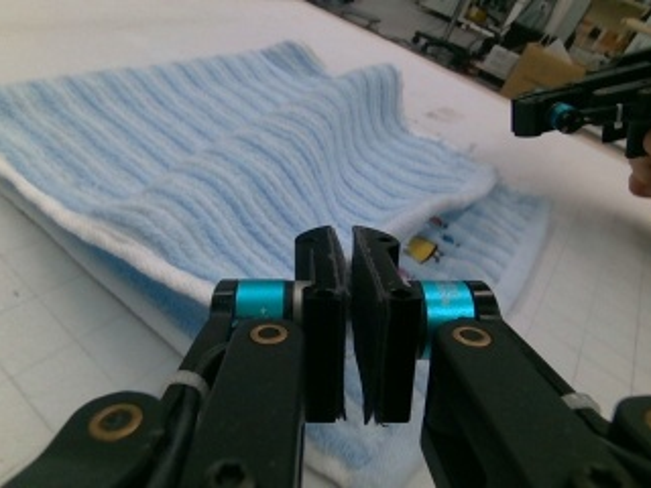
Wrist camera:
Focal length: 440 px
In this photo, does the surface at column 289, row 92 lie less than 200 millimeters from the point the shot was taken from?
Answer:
Nope.
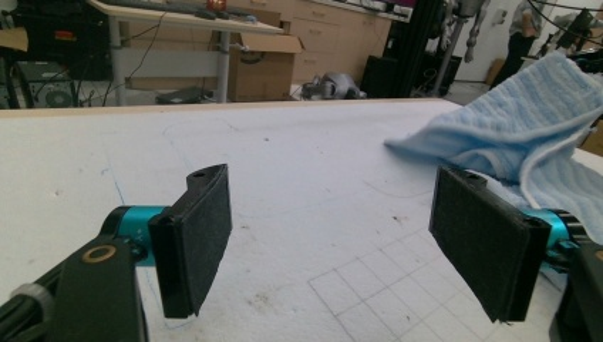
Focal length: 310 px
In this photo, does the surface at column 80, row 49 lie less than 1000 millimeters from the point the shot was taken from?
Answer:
Nope.
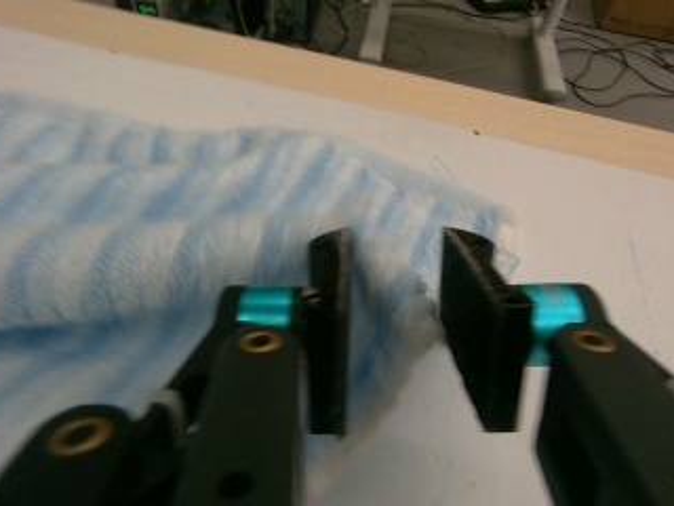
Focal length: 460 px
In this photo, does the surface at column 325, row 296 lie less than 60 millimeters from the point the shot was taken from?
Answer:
Nope.
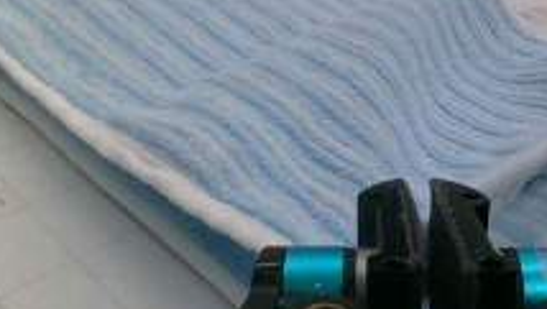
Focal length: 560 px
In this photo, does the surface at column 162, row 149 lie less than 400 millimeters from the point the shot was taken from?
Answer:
Yep.
